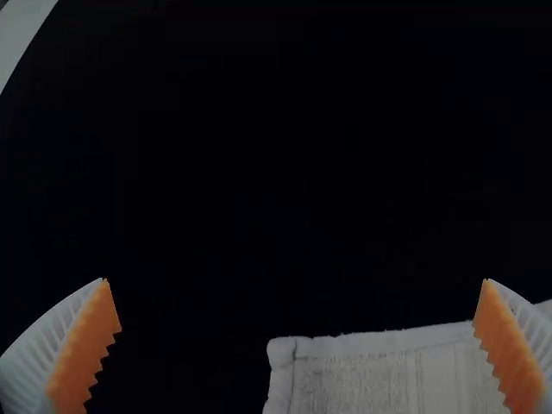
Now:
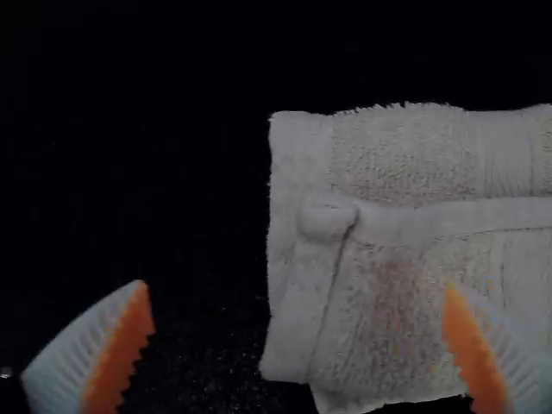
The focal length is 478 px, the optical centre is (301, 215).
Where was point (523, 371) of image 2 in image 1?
on the gripper
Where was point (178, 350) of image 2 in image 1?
out of view
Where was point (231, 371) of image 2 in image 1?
out of view
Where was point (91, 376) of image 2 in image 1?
on the gripper
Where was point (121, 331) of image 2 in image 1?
on the gripper
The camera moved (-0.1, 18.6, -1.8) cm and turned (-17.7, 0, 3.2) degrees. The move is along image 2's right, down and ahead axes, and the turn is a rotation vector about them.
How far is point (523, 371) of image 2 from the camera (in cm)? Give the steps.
Match in image 1: it moves with the camera, so can't triangulate
Estimated depth ≈ 8.2 cm
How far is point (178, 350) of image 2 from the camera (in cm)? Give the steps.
Match in image 1: out of view, so can't triangulate
Estimated depth ≈ 16.9 cm
